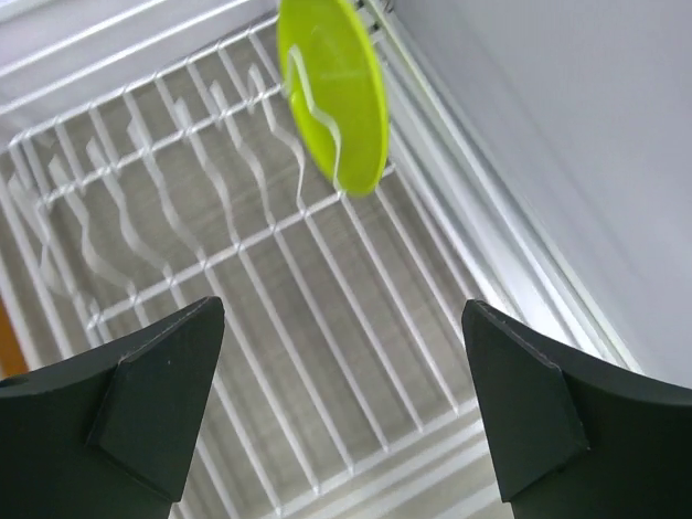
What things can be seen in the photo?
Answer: A white wire rack, a green plate, two dark gripper fingers, pale surfaces around the rack and a bit of something orange-brown at the left edge.
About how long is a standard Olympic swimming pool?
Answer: An Olympic swimming pool is 50 metres long.
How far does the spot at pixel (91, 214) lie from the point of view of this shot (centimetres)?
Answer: 36.5 centimetres.
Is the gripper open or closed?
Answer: Open
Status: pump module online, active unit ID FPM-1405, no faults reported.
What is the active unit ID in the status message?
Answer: The active unit ID is FPM-1405.
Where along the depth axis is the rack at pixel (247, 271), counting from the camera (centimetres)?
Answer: 35.7 centimetres.
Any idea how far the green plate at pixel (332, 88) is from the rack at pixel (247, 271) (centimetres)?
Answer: 15.8 centimetres.
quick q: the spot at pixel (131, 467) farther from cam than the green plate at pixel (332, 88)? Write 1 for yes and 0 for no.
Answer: 0
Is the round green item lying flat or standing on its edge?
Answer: It is standing on its edge, held up by the wires.
